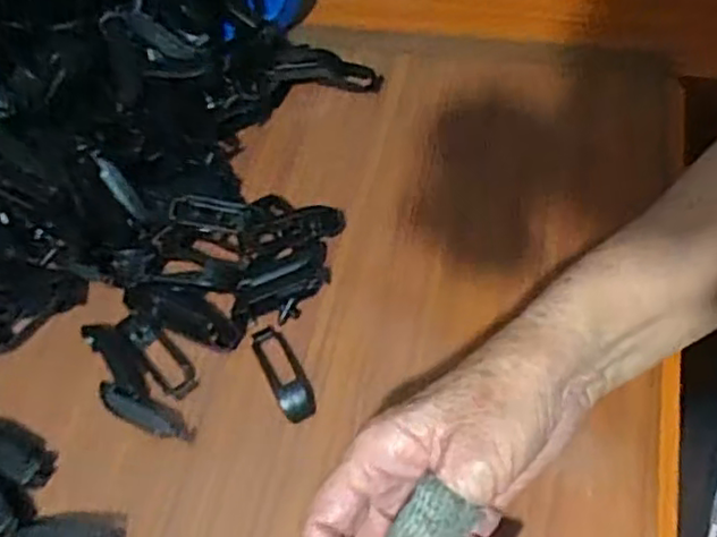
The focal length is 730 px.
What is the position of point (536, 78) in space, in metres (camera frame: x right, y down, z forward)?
(0.114, -0.122, 0.472)

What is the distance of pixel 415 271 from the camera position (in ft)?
1.36

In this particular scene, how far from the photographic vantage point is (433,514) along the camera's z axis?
25.9 cm

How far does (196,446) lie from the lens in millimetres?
378

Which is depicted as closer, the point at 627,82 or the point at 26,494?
the point at 26,494

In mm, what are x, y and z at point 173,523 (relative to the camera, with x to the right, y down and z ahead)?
(-91, 125, 359)

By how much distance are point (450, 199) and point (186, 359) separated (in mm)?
176

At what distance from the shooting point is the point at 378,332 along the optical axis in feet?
1.31

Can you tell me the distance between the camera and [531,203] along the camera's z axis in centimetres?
42.8

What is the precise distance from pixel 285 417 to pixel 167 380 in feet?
0.23

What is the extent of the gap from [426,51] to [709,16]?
202mm

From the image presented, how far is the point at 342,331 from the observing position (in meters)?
0.40

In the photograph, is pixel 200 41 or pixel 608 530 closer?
pixel 608 530

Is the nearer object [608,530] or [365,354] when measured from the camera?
[608,530]

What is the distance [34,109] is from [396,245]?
0.730 ft

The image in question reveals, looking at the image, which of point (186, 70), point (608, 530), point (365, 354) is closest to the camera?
point (608, 530)

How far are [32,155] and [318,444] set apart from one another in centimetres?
23.2

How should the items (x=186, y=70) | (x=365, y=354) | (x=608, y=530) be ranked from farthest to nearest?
(x=186, y=70) → (x=365, y=354) → (x=608, y=530)

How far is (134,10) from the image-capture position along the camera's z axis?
17.55 inches

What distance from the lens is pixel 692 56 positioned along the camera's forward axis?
0.48m

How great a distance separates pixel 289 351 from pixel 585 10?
33.0 cm

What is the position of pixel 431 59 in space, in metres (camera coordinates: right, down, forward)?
(0.049, -0.140, 0.492)

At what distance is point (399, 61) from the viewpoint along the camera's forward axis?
49.3cm
